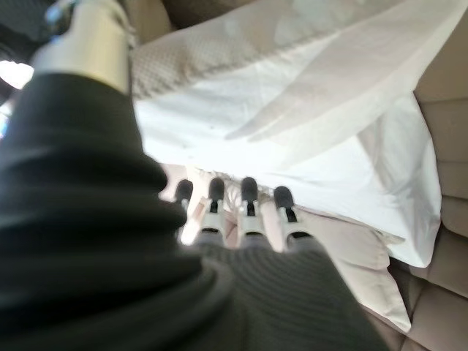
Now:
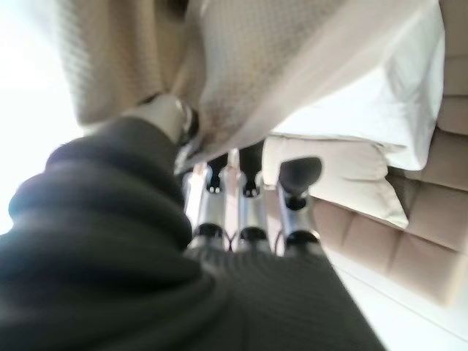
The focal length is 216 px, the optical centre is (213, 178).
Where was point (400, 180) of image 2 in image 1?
[405, 276]
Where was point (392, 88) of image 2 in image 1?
[380, 180]
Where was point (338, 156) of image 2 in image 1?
[338, 236]
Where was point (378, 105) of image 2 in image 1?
[370, 193]
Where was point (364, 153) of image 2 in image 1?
[363, 238]
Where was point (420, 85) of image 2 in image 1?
[411, 182]
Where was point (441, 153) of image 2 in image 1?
[446, 254]
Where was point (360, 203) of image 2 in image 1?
[361, 293]
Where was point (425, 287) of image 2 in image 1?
out of view
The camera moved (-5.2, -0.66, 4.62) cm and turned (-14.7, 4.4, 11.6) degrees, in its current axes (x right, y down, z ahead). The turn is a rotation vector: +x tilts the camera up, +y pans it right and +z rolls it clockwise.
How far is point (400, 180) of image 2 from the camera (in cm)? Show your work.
Match in image 1: (405, 276)
Lens distortion: small
With the camera's turn undone = (405, 276) rotated by (14.7, -4.4, -11.6) degrees = (377, 178)
Shift in x = 377 - 400 = -23 px
Pixels from centre = 377 - 213 = 164 px
Depth = (focal length * move right - pixels from centre * move ahead) / shift = (216 * (-5.2) - 164 * 4.62) / (-23) = (-1123.2 - 757.68) / (-23) = -1880.88 / (-23) = 81.8 cm
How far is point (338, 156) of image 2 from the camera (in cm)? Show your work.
Match in image 1: (338, 236)
Lens distortion: small
With the camera's turn undone = (338, 236) rotated by (14.7, -4.4, -11.6) degrees = (318, 156)
Shift in x = 318 - 338 = -20 px
Pixels from centre = 318 - 213 = 105 px
Depth = (focal length * move right - pixels from centre * move ahead) / shift = (216 * (-5.2) - 105 * 4.62) / (-20) = (-1123.2 - 485.1) / (-20) = -1608.3 / (-20) = 80.4 cm
